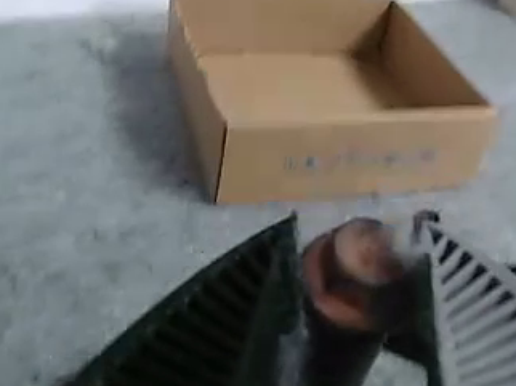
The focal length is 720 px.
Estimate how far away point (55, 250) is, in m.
0.306
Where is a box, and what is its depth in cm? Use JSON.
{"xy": [319, 93], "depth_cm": 46.1}
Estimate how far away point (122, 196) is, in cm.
34.3
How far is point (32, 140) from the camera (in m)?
0.363
